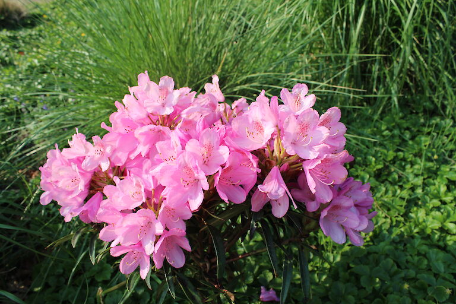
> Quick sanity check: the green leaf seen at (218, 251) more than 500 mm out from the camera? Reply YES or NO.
YES
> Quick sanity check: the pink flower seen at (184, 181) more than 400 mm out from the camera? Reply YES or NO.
YES
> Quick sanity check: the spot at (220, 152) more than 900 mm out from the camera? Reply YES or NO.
NO
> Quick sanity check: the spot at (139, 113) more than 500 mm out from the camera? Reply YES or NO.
YES
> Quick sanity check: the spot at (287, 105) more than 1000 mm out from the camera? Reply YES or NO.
NO
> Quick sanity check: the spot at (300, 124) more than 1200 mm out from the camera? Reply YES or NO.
NO
